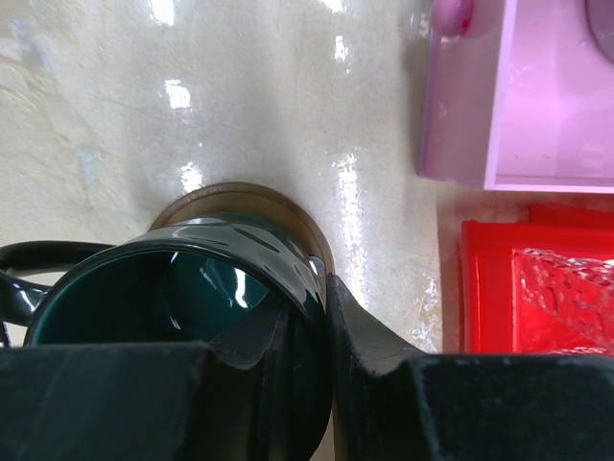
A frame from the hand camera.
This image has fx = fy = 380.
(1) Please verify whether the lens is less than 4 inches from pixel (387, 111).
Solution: No.
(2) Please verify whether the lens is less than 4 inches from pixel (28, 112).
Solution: No.
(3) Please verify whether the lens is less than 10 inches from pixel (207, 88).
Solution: Yes.
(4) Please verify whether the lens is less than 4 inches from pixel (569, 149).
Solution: No.
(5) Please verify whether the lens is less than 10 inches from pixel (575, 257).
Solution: Yes.
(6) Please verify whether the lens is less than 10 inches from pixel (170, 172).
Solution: Yes.
